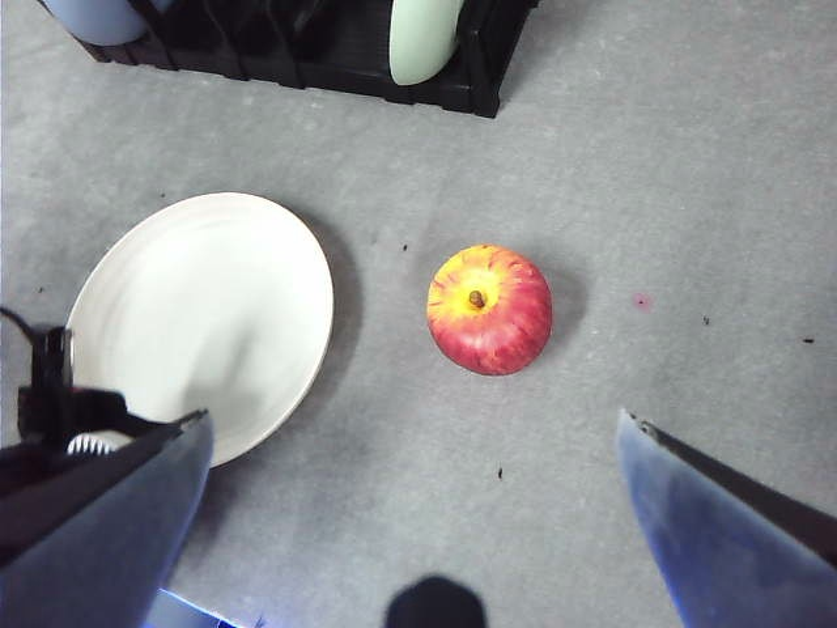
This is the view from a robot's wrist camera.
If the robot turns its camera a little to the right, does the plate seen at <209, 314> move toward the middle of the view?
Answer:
no
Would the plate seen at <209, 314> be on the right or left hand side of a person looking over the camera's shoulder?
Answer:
left
